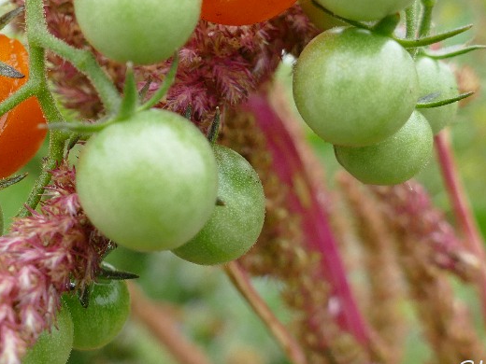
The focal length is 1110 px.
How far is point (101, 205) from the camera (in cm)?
14.5
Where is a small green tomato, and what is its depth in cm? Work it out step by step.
Pixel: (148, 180)
Edges: (76, 191), (217, 171)
Span in the image = sqrt((217 - 76)^2 + (191 - 171)^2) = 142 px
True span: about 1.9 cm
Distance from the camera = focal length * true span / span in the image = 1110 * 1.9 / 142 = 14.9 cm
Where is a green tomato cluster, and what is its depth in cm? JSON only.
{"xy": [367, 59], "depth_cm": 15.5}
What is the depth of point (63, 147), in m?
0.168
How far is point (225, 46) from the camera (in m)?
0.178
